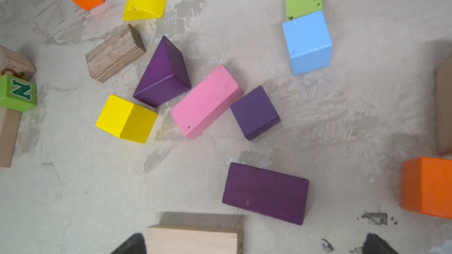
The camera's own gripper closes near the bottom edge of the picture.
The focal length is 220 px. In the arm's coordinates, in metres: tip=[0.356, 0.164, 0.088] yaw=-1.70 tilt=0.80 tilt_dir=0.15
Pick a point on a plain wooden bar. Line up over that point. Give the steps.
Plain wooden bar: at (194, 248)
Going straight down, the gripper lands at: (283, 229)
Gap right in the picture ≈ -0.064 m
Gap up in the picture ≈ -0.013 m
Picture right, in the arm's axes = (cos(yaw), sin(yaw)) = (cos(-1.70), sin(-1.70)) = (-0.129, -0.992)
Picture up, in the arm's axes = (-sin(yaw), cos(yaw)) = (0.992, -0.129)
Move = gap right × picture right + gap up × picture up = -0.064 × (-0.129, -0.992) + (-0.013) × (0.992, -0.129) = (-0.005, 0.065) m
Goal = tip + move = (0.356, 0.164) + (-0.005, 0.065) = (0.351, 0.229) m
Distance to move = √((-0.005)² + 0.065²) = 0.065 m
Lined up to begin with (within 0.02 m)? 0.065 ≥ 0.02, so no
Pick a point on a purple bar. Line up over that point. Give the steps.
Purple bar: at (265, 193)
Going straight down, the gripper lands at: (283, 229)
Gap right in the picture ≈ -0.010 m
Gap up in the picture ≈ 0.024 m
Picture right, in the arm's axes = (cos(yaw), sin(yaw)) = (cos(-1.70), sin(-1.70)) = (-0.129, -0.992)
Picture up, in the arm's axes = (-sin(yaw), cos(yaw)) = (0.992, -0.129)
Move = gap right × picture right + gap up × picture up = -0.010 × (-0.129, -0.992) + 0.024 × (0.992, -0.129) = (0.025, 0.007) m
Goal = tip + move = (0.356, 0.164) + (0.025, 0.007) = (0.381, 0.171) m
Distance to move = √(0.025² + 0.007²) = 0.026 m
Lined up to begin with (within 0.02 m)? 0.026 ≥ 0.02, so no
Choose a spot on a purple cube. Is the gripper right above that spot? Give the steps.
Purple cube: at (254, 112)
Going straight down, the gripper lands at: (283, 229)
Gap right in the picture ≈ -0.018 m
Gap up in the picture ≈ 0.081 m
Picture right, in the arm's axes = (cos(yaw), sin(yaw)) = (cos(-1.70), sin(-1.70)) = (-0.129, -0.992)
Picture up, in the arm's axes = (-sin(yaw), cos(yaw)) = (0.992, -0.129)
Move = gap right × picture right + gap up × picture up = -0.018 × (-0.129, -0.992) + 0.081 × (0.992, -0.129) = (0.083, 0.007) m
Goal = tip + move = (0.356, 0.164) + (0.083, 0.007) = (0.439, 0.171) m
Distance to move = √(0.083² + 0.007²) = 0.083 m
Lined up (within 0.02 m)? 0.083 ≥ 0.02, so no
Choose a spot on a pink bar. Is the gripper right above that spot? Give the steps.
Pink bar: at (206, 101)
Going straight down, the gripper lands at: (283, 229)
Gap right in the picture ≈ -0.061 m
Gap up in the picture ≈ 0.094 m
Picture right, in the arm's axes = (cos(yaw), sin(yaw)) = (cos(-1.70), sin(-1.70)) = (-0.129, -0.992)
Picture up, in the arm's axes = (-sin(yaw), cos(yaw)) = (0.992, -0.129)
Move = gap right × picture right + gap up × picture up = -0.061 × (-0.129, -0.992) + 0.094 × (0.992, -0.129) = (0.101, 0.048) m
Goal = tip + move = (0.356, 0.164) + (0.101, 0.048) = (0.457, 0.212) m
Distance to move = √(0.101² + 0.048²) = 0.112 m
Lined up (within 0.02 m)? 0.112 ≥ 0.02, so no
